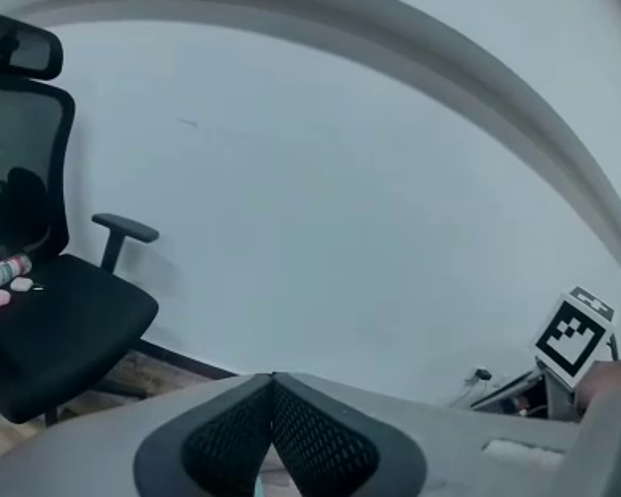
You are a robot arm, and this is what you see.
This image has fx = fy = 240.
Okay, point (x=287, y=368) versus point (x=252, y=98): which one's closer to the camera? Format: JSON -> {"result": "point (x=252, y=98)"}
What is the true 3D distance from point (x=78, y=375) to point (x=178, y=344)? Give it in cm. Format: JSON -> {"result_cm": 58}
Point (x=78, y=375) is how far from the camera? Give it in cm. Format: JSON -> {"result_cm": 32}
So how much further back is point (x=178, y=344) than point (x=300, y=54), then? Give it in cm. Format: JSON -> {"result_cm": 24}
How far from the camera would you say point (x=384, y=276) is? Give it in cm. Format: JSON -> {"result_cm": 85}
